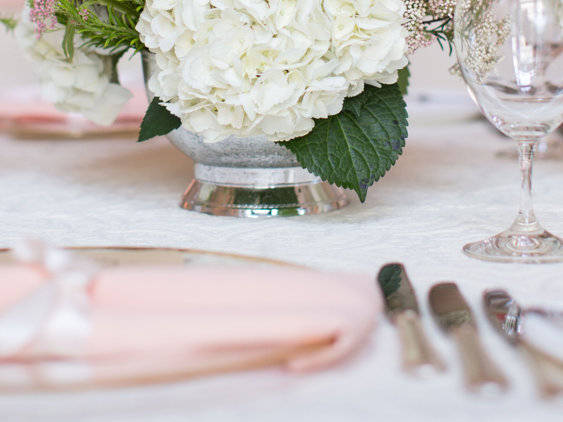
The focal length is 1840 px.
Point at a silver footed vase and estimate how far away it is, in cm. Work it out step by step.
Pixel: (251, 178)
Edge pixels: (165, 136), (347, 202)
Size in the image = √((347 − 165)² + (202 − 136)²) = 194 px
Actual size ≈ 12.8 cm
Distance = focal length × actual size / size in the image = 1840 × 12.8 / 194 = 121.4 cm
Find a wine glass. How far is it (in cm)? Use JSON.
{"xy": [525, 58], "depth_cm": 108.3}
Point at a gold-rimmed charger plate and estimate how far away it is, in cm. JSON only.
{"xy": [36, 369], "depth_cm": 87.6}
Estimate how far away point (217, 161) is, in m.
1.223
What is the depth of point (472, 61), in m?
1.095
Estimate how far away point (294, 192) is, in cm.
122.4
